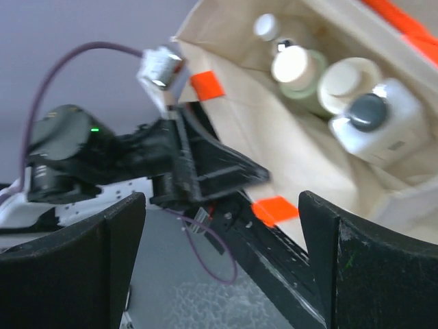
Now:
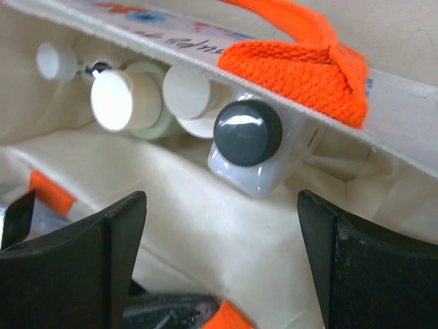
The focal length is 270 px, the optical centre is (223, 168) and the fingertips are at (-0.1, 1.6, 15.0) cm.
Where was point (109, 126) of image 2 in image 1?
[278, 77]
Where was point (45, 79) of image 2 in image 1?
[253, 33]
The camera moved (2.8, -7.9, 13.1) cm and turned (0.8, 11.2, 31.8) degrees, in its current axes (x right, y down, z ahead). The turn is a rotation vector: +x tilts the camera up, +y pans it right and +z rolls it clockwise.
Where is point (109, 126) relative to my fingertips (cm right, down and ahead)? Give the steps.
Same point in image 1: (278, 77)
Lens distortion: small
Without the rotation = (278, 77) rotated by (-0.8, -11.2, -31.8) degrees = (173, 80)
Disparity in x = 173 − 109 = 64 px
Pixels from centre = 173 − 223 = -50 px
Depth = (focal length × move right − pixels from centre × move ahead) / disparity = (270 × 2.8 − (-50) × 13.1) / 64 = (756 − (-655)) / 64 = 1411 / 64 = 22.0 cm
Right of the camera = (x − centre x) × depth / focal length = (109 − 223) × 22.0 / 270 = -9.3 cm
Down from the camera = (y − centre y) × depth / focal length = (126 − 168) × 22.0 / 270 = -3.4 cm
Offset = (right, down, depth) − fingertips = (-9.3, -3.4, 22.0) − (-0.1, 1.6, 15.0) = (-9.2, -5.0, 7.0) cm
Between the fingers? no
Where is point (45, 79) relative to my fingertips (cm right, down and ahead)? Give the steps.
Same point in image 1: (253, 33)
Lens distortion: small
Without the rotation = (253, 33) rotated by (-0.8, -11.2, -31.8) degrees = (127, 53)
Disparity in x = 127 − 45 = 82 px
Pixels from centre = 127 − 223 = -96 px
Depth = (focal length × move right − pixels from centre × move ahead) / disparity = (270 × 2.8 − (-96) × 13.1) / 82 = (756 − (-1257.6)) / 82 = 2013.6 / 82 = 24.6 cm
Right of the camera ≈ -16.5 cm
Down from the camera ≈ -8.2 cm
Offset = (right, down, depth) − fingertips = (-16.5, -8.2, 24.6) − (-0.1, 1.6, 15.0) = (-16.4, -9.8, 9.6) cm
Between the fingers? no
